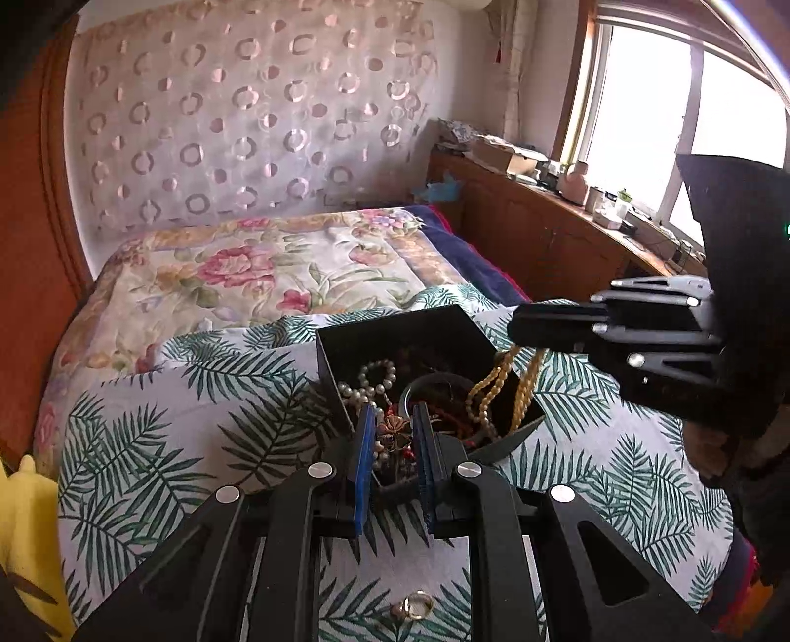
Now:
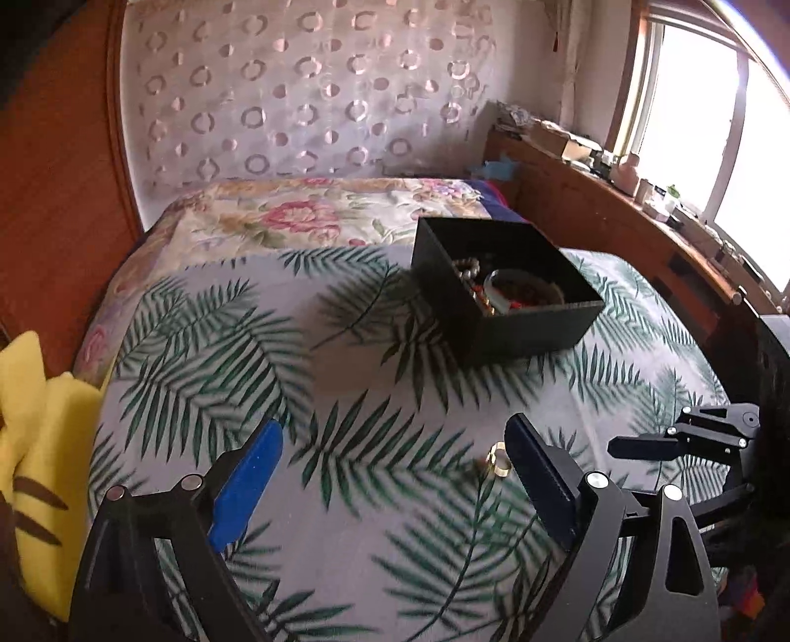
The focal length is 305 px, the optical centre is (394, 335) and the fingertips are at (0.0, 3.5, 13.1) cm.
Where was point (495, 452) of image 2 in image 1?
[410, 600]
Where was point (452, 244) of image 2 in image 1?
[362, 346]
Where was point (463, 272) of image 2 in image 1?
[375, 386]
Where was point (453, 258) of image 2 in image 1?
[364, 363]
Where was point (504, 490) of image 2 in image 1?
[423, 629]
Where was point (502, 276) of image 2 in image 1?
[423, 382]
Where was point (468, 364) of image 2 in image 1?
[379, 508]
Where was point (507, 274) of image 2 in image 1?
[429, 378]
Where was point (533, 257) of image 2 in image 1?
[461, 349]
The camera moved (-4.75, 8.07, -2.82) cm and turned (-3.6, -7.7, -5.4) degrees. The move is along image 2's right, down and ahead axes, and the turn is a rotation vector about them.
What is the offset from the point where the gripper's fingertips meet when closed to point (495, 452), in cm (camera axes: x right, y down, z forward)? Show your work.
Match in image 1: (410, 600)
Lens distortion: too large to triangulate
Depth ≈ 17.3 cm
Right of the camera ≈ 6.3 cm
Down from the camera ≈ 7.3 cm
From the fingertips = (right, down, depth) − fingertips = (6.3, 7.3, 17.3) − (0.0, 3.5, 13.1) = (6.3, 3.8, 4.2) cm
Between the fingers? no
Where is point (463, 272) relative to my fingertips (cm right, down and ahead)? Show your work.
Match in image 1: (375, 386)
Lens distortion: small
Without the rotation = (375, 386) rotated by (3.6, 7.7, 5.4) degrees = (412, 366)
Parallax in y = 366 − 272 = 94 px
Pixels from centre = 366 − 335 = 31 px
Depth = (focal length × move down − pixels from centre × move ahead) / parallax = (305 × 8.07 − 31 × (-2.82)) / 94 = (2461.35 − (-87.42)) / 94 = 2548.77 / 94 = 27.1 cm
Right of the camera ≈ 6.3 cm
Down from the camera ≈ -5.8 cm
From the fingertips = (right, down, depth) − fingertips = (6.3, -5.8, 27.1) − (0.0, 3.5, 13.1) = (6.3, -9.3, 14.0) cm
Between the fingers? no
